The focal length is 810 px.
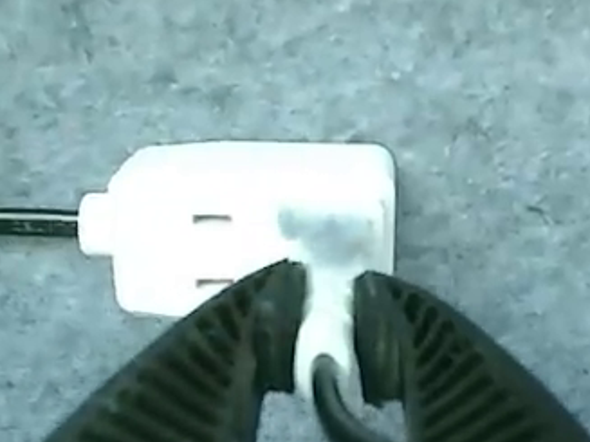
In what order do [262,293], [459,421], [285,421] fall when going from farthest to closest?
1. [285,421]
2. [262,293]
3. [459,421]

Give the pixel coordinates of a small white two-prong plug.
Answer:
[322, 341]

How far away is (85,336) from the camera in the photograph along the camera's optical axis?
13.7 centimetres

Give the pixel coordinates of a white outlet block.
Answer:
[249, 222]

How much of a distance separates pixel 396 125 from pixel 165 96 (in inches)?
1.27

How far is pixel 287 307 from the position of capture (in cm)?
11.8

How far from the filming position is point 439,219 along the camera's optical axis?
12.4 cm

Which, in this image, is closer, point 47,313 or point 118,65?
point 118,65

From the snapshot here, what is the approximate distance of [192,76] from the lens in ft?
0.363

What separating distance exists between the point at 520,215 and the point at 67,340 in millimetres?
75

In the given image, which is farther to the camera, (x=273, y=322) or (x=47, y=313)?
(x=47, y=313)

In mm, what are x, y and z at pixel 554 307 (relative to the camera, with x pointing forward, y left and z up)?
(134, -43, -15)

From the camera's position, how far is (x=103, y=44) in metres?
0.108

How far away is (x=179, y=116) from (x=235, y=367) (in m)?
0.035

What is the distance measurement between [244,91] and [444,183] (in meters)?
0.033

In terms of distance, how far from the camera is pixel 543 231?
0.125 meters

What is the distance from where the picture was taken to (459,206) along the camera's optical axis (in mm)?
122

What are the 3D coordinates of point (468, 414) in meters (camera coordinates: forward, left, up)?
(0.098, -0.021, -0.023)

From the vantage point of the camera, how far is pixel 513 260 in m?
0.128
